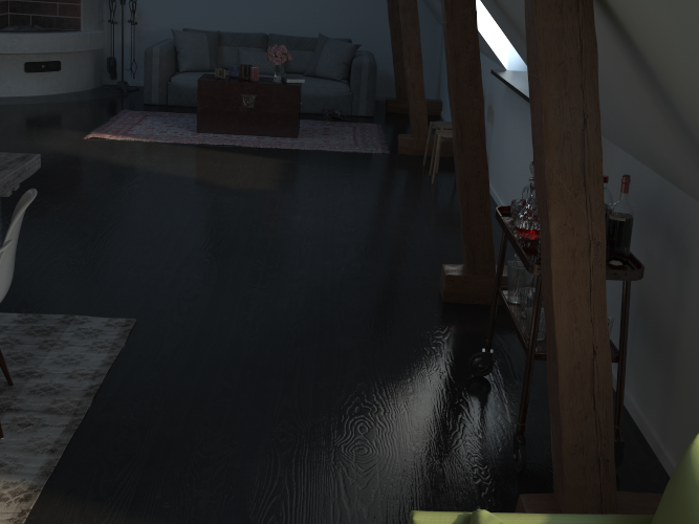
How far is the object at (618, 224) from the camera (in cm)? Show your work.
Opposite edges: (624, 175), (616, 260)
Real span ~ 29.0 cm
Span in pixels = sqrt((624 - 616)**2 + (260 - 175)**2) = 85 px
Focal length ~ 930 px
Distance = focal length * real span / span in pixels = 930 * 29.0 / 85 = 317.3 cm
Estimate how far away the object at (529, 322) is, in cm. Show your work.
Opposite edges: (540, 310), (545, 340)
Real span ~ 10.8 cm
Span in pixels = sqrt((545 - 540)**2 + (340 - 310)**2) = 30 px
Distance = focal length * real span / span in pixels = 930 * 10.8 / 30 = 334.8 cm
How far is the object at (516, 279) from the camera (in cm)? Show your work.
Opposite edges: (518, 260), (516, 304)
Real span ~ 17.3 cm
Span in pixels = sqrt((518 - 516)**2 + (304 - 260)**2) = 44 px
Distance = focal length * real span / span in pixels = 930 * 17.3 / 44 = 365.7 cm
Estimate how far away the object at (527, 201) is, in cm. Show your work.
Opposite edges: (530, 162), (537, 239)
Real span ~ 28.0 cm
Span in pixels = sqrt((537 - 530)**2 + (239 - 162)**2) = 77 px
Distance = focal length * real span / span in pixels = 930 * 28.0 / 77 = 338.2 cm
